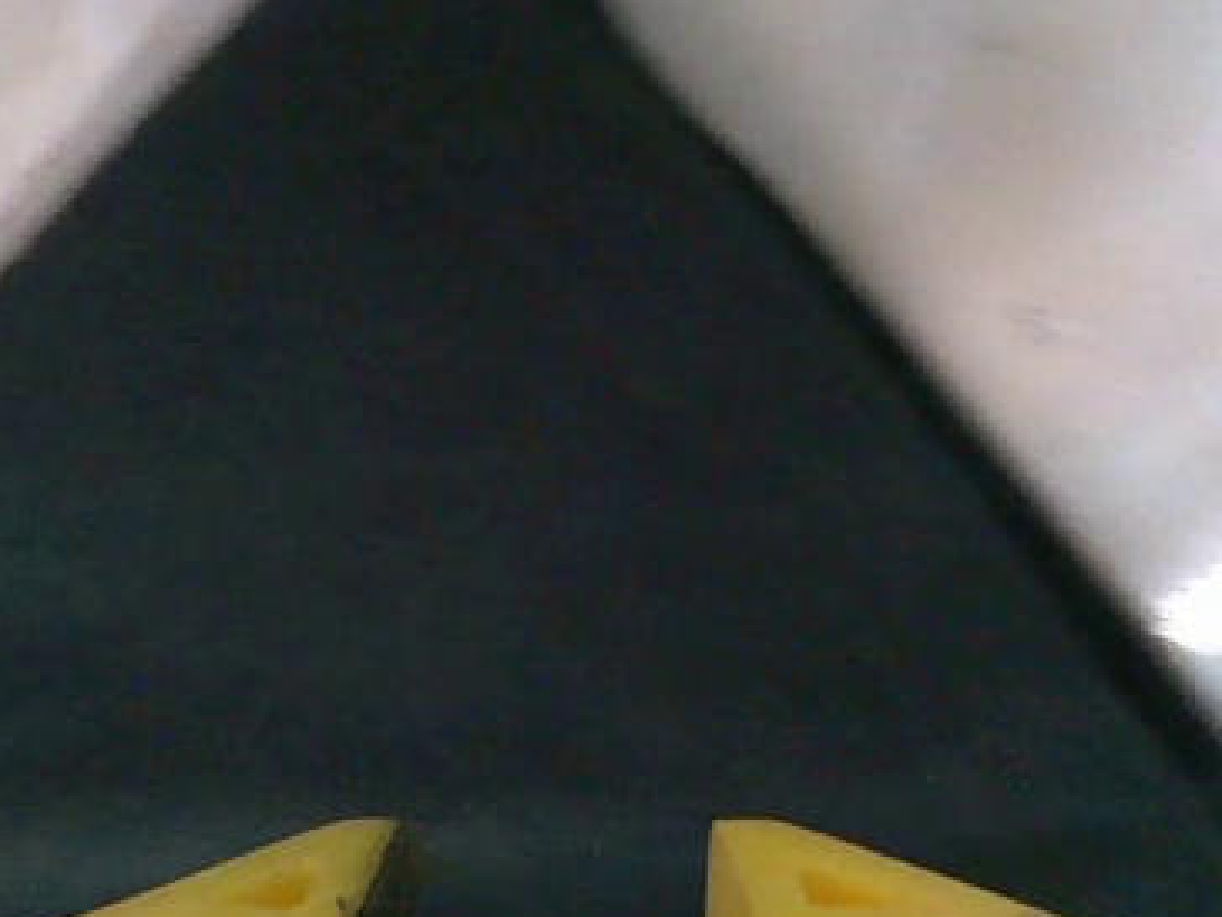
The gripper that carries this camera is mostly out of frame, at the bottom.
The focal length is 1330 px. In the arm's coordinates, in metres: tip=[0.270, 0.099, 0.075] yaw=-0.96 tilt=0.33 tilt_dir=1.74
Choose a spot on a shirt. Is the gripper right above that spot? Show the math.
Shirt: pixel (421, 512)
Where the gripper would land: (721, 533)
Error right in the picture ≈ -0.036 m
Error up in the picture ≈ -0.001 m
Picture right, in the arm's axes = (cos(yaw), sin(yaw)) = (cos(-0.96), sin(-0.96)) = (0.574, -0.819)
Picture up, in the arm's axes = (-sin(yaw), cos(yaw)) = (0.819, 0.574)
Move = error right * picture right + error up * picture up = -0.036 * (0.574, -0.819) + (-0.001) * (0.819, 0.574) = (-0.021, 0.029) m
New position = tip + move = (0.270, 0.099) + (-0.021, 0.029) = (0.249, 0.128) m
Distance to move = sqrt((-0.021)^2 + 0.029^2) = 0.036 m
Lined up (within 0.02 m)? 0.036 >= 0.02, so no
